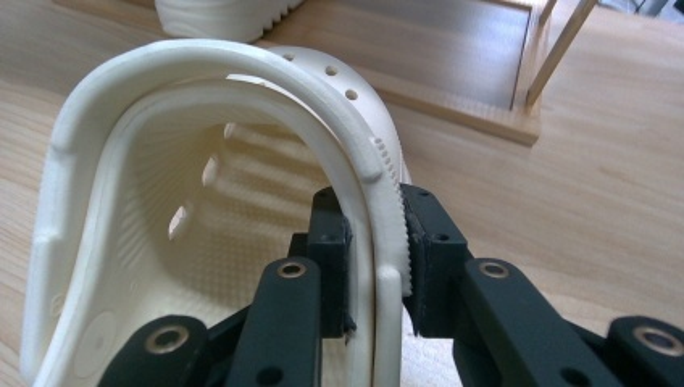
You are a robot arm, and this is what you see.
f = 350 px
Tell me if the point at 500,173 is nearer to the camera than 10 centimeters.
nope
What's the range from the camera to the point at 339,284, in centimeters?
7.5 centimeters
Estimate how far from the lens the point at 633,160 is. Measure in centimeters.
24.8 centimeters
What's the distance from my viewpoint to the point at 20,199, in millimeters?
209 millimeters
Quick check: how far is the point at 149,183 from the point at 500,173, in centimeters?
21.0 centimeters
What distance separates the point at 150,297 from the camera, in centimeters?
12.6 centimeters
